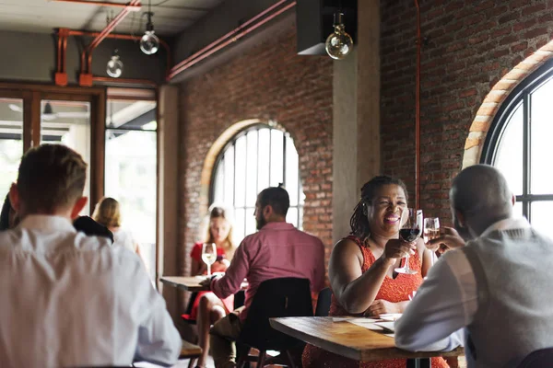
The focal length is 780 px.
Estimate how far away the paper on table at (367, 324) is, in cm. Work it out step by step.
Edges: (348, 320), (383, 328)
Real size ≈ 14.3 cm
Apparent size = √((383 - 348)² + (328 - 320)²) = 36 px
Distance from the camera = focal length · real size / apparent size = 780 · 14.3 / 36 = 309.8 cm
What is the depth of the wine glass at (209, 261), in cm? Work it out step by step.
Edges: (209, 243), (209, 276)
Real size ≈ 24.6 cm
Apparent size = 276 - 243 = 33 px
Distance from the camera = focal length · real size / apparent size = 780 · 24.6 / 33 = 581.5 cm
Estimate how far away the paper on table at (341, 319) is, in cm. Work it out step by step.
Edges: (331, 319), (350, 318)
Real size ≈ 7.9 cm
Apparent size = √((350 - 331)² + (319 - 318)²) = 19 px
Distance from the camera = focal length · real size / apparent size = 780 · 7.9 / 19 = 324.3 cm
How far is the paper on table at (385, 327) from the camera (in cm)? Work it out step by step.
Edges: (374, 324), (394, 324)
Real size ≈ 7.7 cm
Apparent size = 394 - 374 = 20 px
Distance from the camera = focal length · real size / apparent size = 780 · 7.7 / 20 = 300.3 cm
